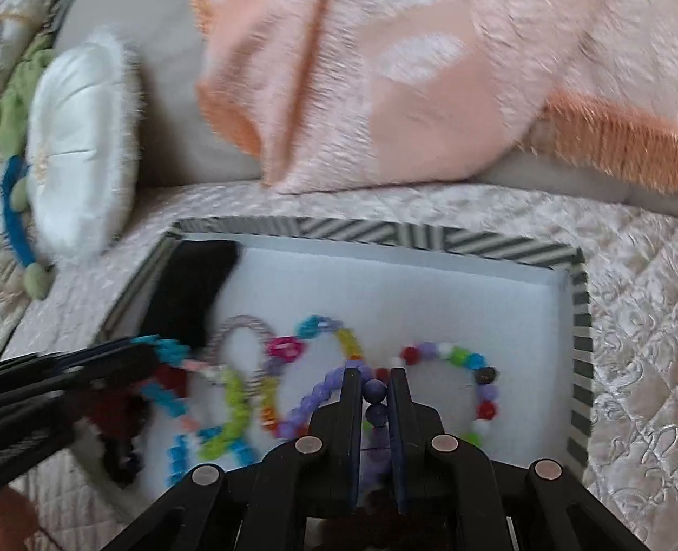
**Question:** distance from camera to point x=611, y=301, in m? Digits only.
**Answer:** 0.153

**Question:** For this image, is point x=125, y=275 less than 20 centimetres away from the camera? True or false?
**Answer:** false

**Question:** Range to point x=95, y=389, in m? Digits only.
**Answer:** 0.109

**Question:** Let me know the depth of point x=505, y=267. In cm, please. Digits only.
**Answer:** 17.7

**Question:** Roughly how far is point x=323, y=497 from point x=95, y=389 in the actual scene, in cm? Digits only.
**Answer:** 11.2

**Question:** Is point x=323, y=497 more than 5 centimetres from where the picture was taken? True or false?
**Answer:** true

